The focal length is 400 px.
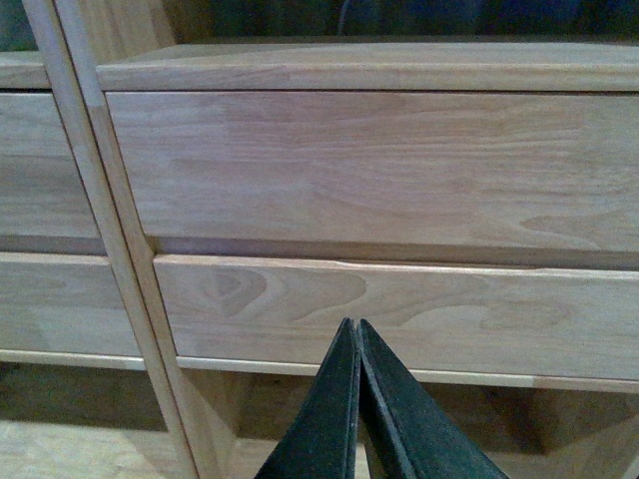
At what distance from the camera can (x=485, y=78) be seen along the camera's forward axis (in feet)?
0.913

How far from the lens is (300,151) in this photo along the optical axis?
31.8 cm

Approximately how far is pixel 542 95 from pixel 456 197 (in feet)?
0.309

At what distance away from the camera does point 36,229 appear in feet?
1.263

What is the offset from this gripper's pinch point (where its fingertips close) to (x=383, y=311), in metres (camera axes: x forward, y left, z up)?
(0.300, -0.057, -0.046)

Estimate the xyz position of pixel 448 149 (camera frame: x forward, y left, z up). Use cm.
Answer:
(30.7, -10.0, 7.4)

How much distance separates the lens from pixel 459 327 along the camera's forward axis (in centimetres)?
40.3

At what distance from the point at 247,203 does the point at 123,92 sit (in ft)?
0.422

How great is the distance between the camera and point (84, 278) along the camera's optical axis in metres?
0.409

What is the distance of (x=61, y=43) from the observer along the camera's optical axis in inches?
11.42

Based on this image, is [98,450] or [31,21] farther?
[98,450]

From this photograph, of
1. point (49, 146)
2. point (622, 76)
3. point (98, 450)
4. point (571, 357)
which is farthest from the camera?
point (98, 450)

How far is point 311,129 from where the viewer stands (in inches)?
12.10

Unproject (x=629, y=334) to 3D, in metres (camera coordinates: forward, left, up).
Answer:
(0.390, -0.308, -0.090)

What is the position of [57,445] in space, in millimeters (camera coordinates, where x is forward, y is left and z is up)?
(697, 464, -357)

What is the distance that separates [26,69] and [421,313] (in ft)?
1.305

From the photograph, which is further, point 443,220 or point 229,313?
point 229,313

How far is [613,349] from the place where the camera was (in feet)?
1.318

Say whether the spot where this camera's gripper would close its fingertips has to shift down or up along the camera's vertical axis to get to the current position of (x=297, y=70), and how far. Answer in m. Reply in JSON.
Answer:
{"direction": "up", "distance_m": 0.149}

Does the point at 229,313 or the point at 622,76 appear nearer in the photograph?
the point at 622,76

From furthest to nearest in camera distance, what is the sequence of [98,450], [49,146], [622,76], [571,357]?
[98,450] → [571,357] → [49,146] → [622,76]

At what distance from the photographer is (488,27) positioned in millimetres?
574

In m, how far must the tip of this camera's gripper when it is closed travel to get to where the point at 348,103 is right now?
0.233

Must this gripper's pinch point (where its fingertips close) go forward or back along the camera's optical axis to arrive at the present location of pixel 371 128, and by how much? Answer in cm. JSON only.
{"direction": "forward", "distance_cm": 20.3}

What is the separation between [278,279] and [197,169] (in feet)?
0.422

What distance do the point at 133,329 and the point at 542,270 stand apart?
0.424 metres

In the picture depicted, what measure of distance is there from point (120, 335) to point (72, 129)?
23.7 cm
